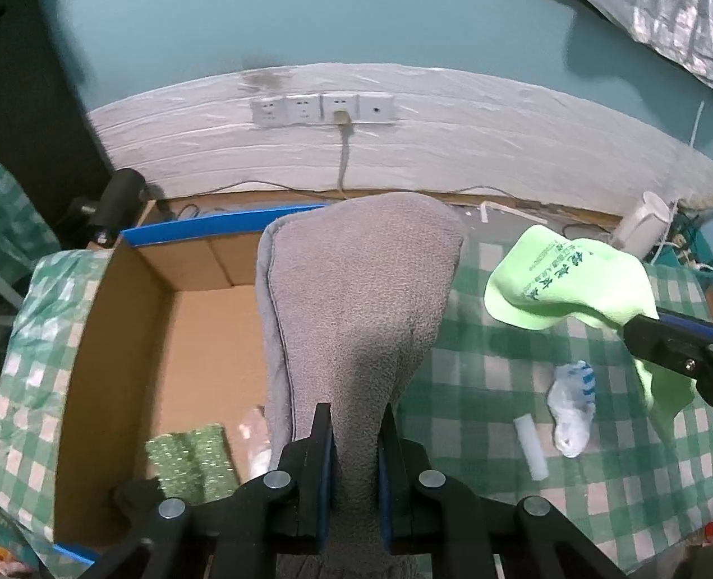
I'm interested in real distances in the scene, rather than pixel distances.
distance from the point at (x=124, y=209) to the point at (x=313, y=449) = 951 millimeters.
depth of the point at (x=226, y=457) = 266 millimeters.
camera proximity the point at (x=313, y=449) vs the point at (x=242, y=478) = The point at (x=313, y=449).
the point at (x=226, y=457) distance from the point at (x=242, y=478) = 24 millimeters.
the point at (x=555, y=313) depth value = 164 millimeters.
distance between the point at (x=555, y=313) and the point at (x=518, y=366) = 189 millimeters.
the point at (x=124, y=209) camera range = 763 millimeters.
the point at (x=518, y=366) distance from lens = 328 millimeters.
